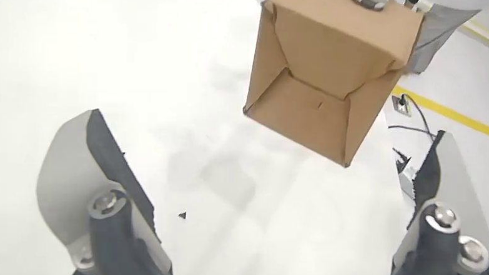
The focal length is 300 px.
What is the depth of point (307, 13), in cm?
15.6
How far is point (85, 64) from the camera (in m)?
0.342
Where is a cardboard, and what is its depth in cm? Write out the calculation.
Position in the image: (329, 60)
Endpoints: (259, 28), (389, 93)
Size in pixels = √((389 - 259)² + (93 - 28)²) = 145 px
Real size ≈ 7.9 cm
Depth = focal length · real size / size in pixels = 300 · 7.9 / 145 = 16.3 cm
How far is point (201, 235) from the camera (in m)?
0.289
